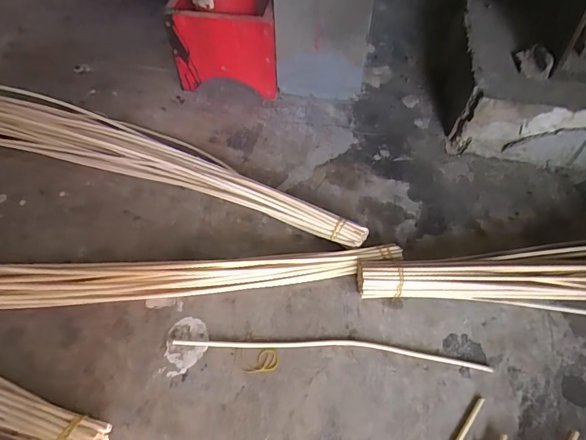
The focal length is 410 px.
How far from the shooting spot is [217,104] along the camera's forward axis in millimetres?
912

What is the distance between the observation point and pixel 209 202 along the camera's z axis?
2.485 feet

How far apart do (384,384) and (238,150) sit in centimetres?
51.3

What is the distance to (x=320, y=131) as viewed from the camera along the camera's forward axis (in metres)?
0.856

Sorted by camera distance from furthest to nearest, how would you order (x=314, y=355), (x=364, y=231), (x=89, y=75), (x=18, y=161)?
(x=89, y=75)
(x=18, y=161)
(x=364, y=231)
(x=314, y=355)

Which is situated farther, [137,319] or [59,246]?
[59,246]

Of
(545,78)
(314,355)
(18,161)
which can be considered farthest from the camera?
(18,161)

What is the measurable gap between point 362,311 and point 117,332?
1.216 ft

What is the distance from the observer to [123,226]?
2.367 ft

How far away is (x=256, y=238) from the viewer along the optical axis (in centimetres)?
71.9

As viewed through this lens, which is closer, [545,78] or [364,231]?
[364,231]

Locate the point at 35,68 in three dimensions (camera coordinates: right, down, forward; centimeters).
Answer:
(-65.6, -38.6, 104.2)

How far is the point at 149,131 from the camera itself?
2.726 feet

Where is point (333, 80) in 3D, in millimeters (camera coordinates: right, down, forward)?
(87, -303, 887)

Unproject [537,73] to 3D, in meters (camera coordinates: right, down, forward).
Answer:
(0.439, -0.263, 0.734)

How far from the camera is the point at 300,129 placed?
0.868 metres

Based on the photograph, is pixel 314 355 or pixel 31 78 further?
pixel 31 78

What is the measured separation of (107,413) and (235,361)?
0.178 metres

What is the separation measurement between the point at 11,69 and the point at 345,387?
112.3 centimetres

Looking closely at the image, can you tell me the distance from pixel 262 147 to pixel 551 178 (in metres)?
0.562

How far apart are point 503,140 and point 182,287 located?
636mm

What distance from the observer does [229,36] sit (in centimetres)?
82.0

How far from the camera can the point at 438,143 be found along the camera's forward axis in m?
0.828
